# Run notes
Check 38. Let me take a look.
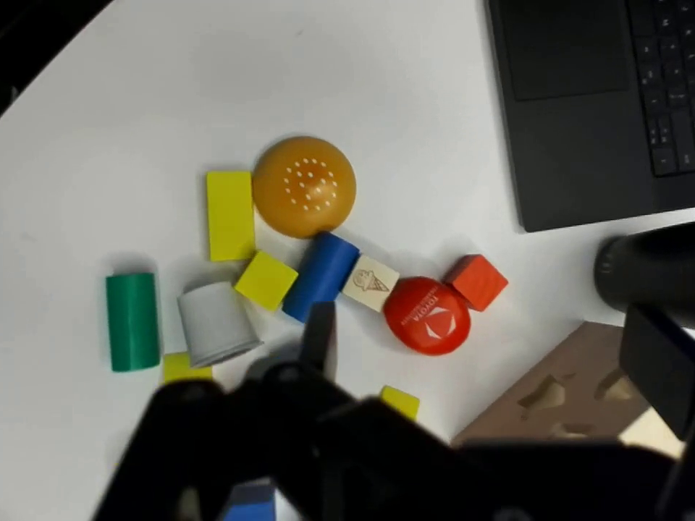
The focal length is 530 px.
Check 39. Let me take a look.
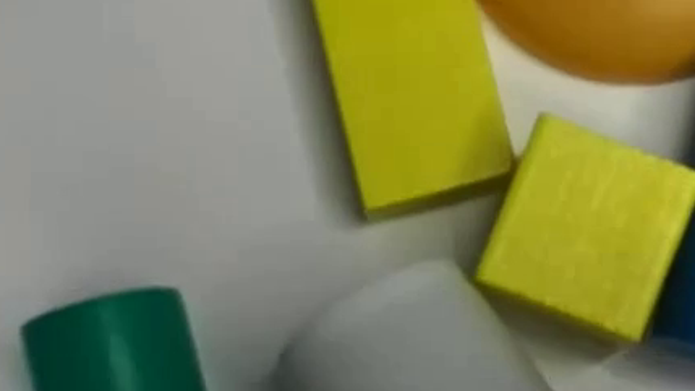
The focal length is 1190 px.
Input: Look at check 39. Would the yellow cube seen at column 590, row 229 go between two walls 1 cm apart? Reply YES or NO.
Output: NO
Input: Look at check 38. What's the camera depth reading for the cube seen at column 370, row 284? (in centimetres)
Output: 36.3
